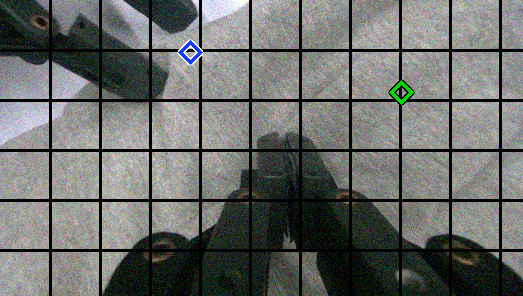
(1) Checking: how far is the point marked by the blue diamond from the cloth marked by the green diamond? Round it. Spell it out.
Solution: Eleven centimetres.
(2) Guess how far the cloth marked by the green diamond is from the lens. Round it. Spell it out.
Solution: Fourteen centimetres.
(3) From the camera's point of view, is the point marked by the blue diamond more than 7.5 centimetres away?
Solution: Yes.
